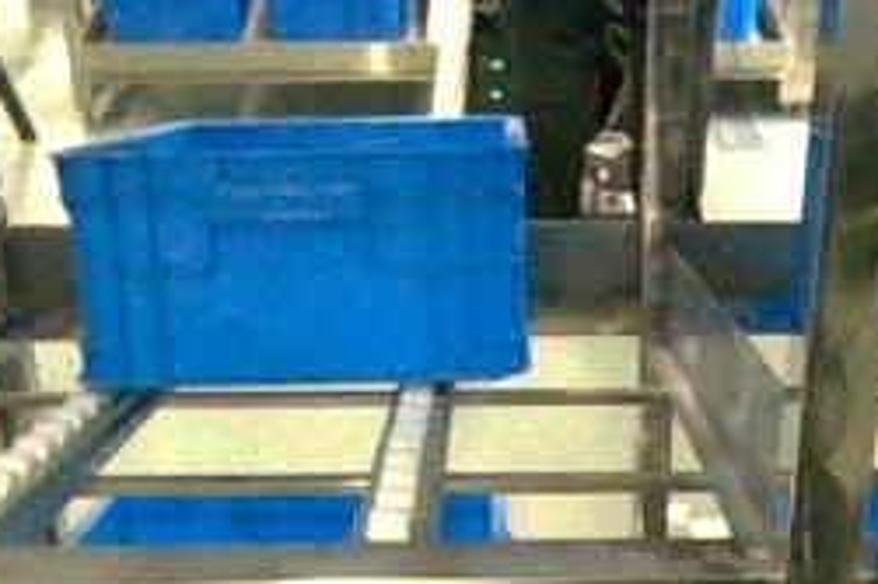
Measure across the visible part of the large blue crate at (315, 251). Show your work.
True size ≈ 30.0 cm
Endpoints: (77, 257), (521, 247)
Size in pixels = √((521 - 77)² + (257 - 247)²) = 444 px
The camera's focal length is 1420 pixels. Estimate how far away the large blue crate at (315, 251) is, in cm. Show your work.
Distance from the camera = focal length · true size / size in pixels = 1420 · 30.0 / 444 = 95.9 cm
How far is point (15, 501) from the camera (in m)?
0.808
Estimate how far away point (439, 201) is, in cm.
96.2
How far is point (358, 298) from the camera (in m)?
0.982
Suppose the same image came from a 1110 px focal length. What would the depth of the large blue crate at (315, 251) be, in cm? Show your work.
Distance from the camera = focal length · true size / size in pixels = 1110 · 30.0 / 444 = 75.0 cm
